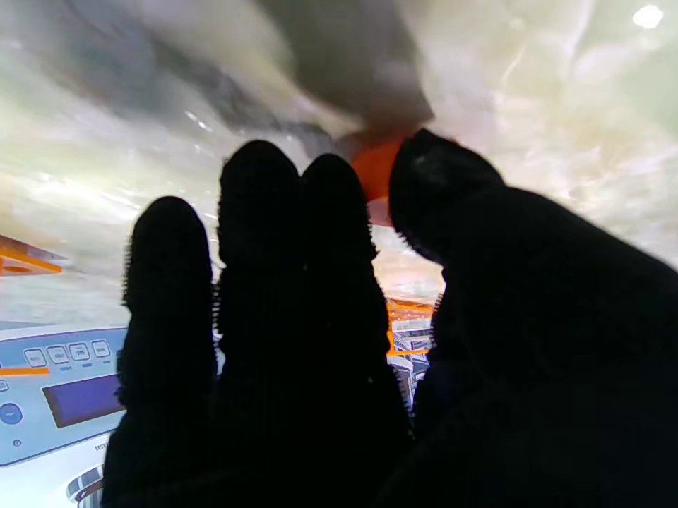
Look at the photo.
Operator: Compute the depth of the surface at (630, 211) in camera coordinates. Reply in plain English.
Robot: From where the picture was taken, the surface at (630, 211) is about 0.159 m away.
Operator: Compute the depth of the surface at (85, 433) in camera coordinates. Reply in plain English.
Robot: From where the picture was taken, the surface at (85, 433) is about 0.597 m away.
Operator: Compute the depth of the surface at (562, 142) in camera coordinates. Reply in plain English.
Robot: From where the picture was taken, the surface at (562, 142) is about 0.102 m away.
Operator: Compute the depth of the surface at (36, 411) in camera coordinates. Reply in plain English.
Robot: From where the picture was taken, the surface at (36, 411) is about 0.543 m away.
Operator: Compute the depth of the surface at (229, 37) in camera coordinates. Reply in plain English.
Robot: From where the picture was taken, the surface at (229, 37) is about 0.064 m away.
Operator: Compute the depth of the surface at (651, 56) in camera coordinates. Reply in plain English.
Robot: From where the picture was taken, the surface at (651, 56) is about 0.072 m away.
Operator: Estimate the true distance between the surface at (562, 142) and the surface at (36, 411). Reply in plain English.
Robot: Between the surface at (562, 142) and the surface at (36, 411), the distance is 0.703 m.
